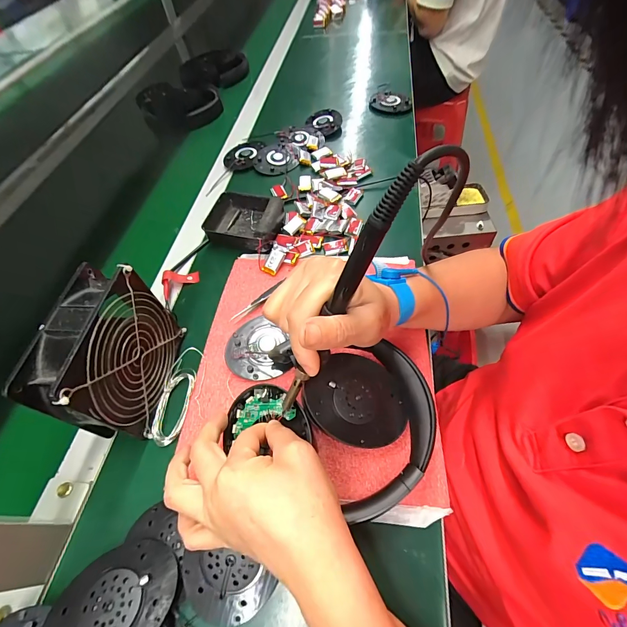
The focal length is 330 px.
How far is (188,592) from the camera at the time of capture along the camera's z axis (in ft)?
0.78

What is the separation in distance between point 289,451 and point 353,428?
2.80 inches

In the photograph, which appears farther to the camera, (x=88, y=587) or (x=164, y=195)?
(x=164, y=195)

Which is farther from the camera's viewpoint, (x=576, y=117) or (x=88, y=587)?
(x=576, y=117)

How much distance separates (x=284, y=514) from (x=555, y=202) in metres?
1.73

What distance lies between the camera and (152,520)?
10.56 inches

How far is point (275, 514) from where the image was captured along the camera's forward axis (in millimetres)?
185

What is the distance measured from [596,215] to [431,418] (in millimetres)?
205

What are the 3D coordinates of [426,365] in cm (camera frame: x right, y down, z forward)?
(11.1, 5.1, 32.2)

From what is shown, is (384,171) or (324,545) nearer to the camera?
(324,545)

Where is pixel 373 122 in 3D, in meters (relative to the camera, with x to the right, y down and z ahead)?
(0.114, -0.361, 0.620)

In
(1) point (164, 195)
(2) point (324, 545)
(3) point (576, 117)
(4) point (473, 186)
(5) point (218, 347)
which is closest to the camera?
(2) point (324, 545)

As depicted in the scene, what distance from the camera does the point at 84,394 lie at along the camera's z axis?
0.23 metres

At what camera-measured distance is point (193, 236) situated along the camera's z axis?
55.2 centimetres

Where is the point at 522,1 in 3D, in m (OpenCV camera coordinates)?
(0.613, -0.916, 0.963)

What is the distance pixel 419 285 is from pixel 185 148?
0.75 m

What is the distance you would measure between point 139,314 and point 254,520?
20.0 centimetres

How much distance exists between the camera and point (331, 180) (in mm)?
493

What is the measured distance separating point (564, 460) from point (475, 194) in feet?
1.96

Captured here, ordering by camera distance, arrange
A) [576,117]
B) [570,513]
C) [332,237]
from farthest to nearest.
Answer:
[576,117], [332,237], [570,513]

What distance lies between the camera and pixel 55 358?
237 mm

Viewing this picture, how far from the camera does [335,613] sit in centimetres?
17.0

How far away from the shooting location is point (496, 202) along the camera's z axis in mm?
1393
